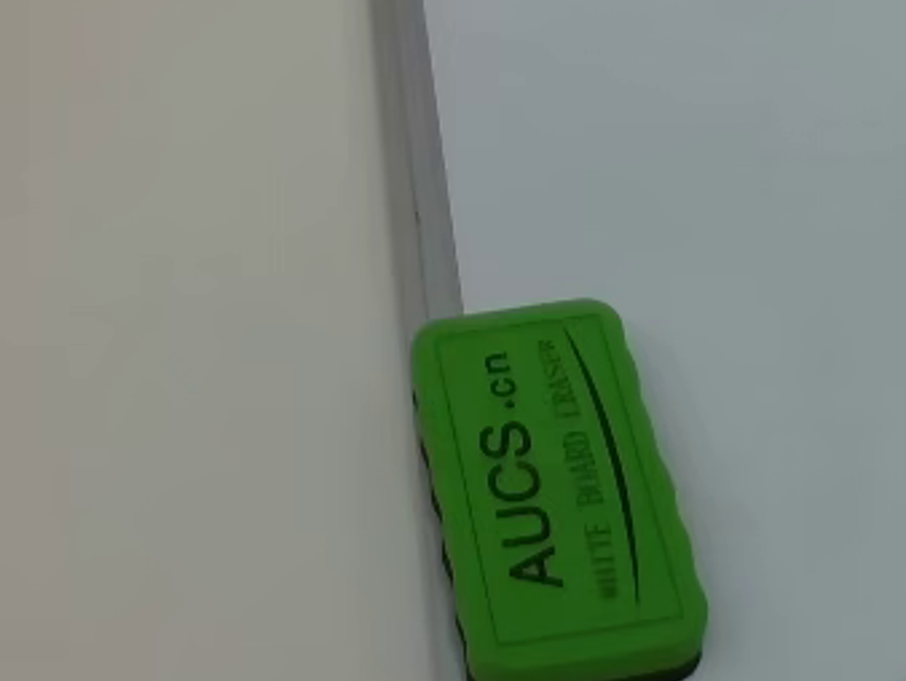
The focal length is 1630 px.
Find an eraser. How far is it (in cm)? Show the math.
Location: (553, 502)
Opposite edges: (437, 526), (671, 478)
Apparent span = √((671 - 437)² + (526 - 478)²) = 239 px
Real span ≈ 6.0 cm
Distance = focal length × real span / apparent span = 1630 × 6.0 / 239 = 40.9 cm
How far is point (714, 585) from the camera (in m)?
0.420
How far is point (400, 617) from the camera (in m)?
0.415
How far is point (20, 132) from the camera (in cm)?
51.2
